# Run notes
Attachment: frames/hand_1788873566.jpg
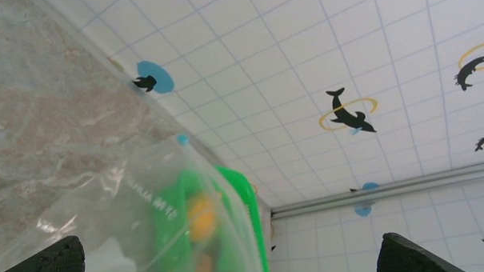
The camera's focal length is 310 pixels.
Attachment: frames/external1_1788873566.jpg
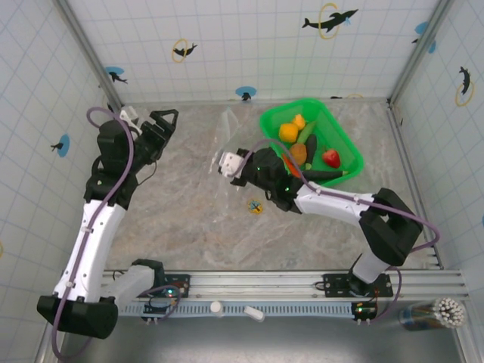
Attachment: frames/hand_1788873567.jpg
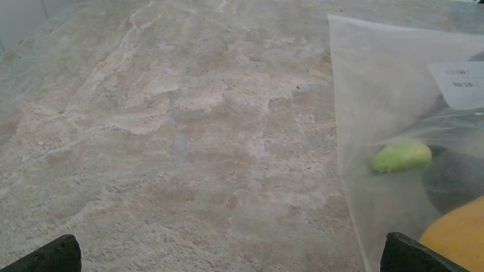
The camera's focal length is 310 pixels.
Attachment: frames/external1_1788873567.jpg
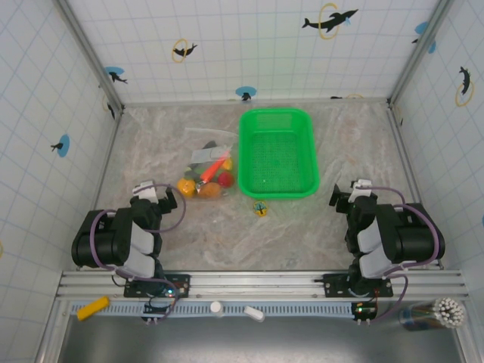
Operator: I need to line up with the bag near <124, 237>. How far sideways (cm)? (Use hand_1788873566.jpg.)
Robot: left 15.4 centimeters
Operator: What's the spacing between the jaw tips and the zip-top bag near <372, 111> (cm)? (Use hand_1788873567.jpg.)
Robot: around 18.6 centimeters
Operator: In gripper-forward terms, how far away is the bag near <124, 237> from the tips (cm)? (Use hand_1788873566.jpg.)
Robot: around 27.7 centimeters
